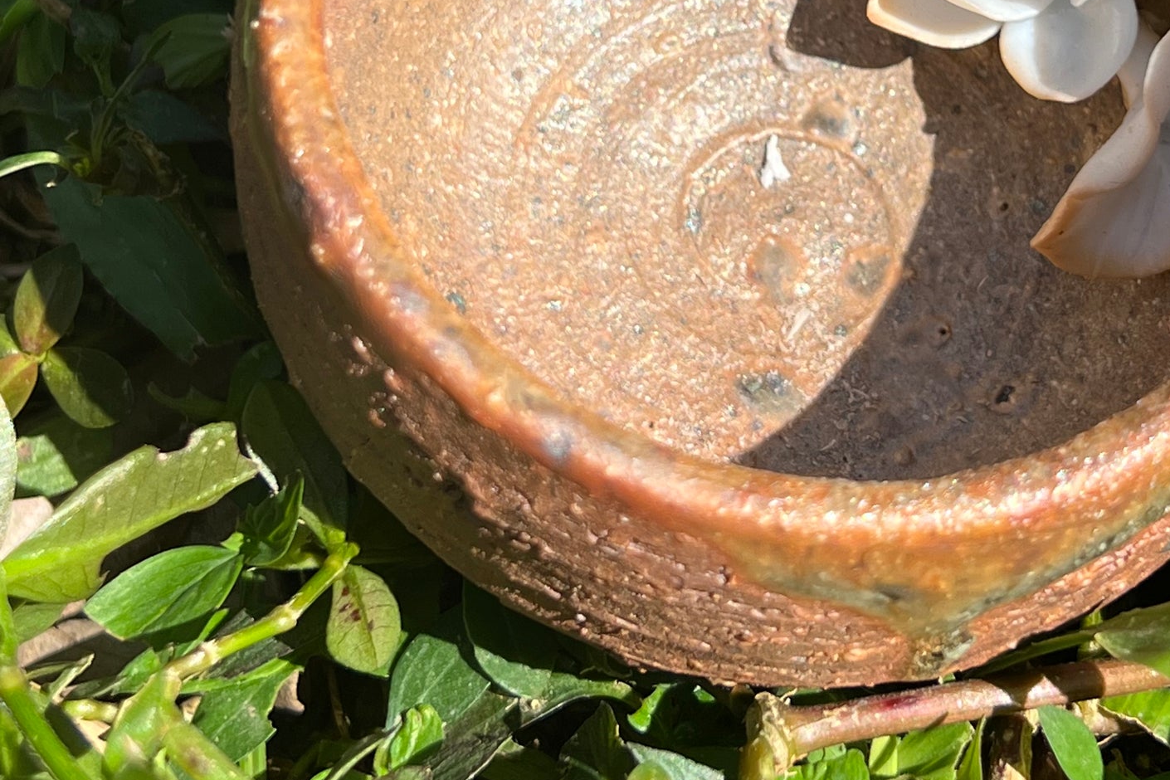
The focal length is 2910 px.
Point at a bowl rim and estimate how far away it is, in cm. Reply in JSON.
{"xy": [808, 503], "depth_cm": 21.9}
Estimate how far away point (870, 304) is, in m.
0.292
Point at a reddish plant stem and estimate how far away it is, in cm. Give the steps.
Position in the image: (965, 701)
Opposite edges: (788, 731), (1163, 675)
Span in pixels = sqrt((1163 - 788)^2 + (731 - 675)^2) = 379 px
Real span: about 3.4 cm
Distance = focal length * real span / span in pixels = 2910 * 3.4 / 379 = 26.1 cm
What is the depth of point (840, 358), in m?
0.289
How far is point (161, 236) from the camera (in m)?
0.276
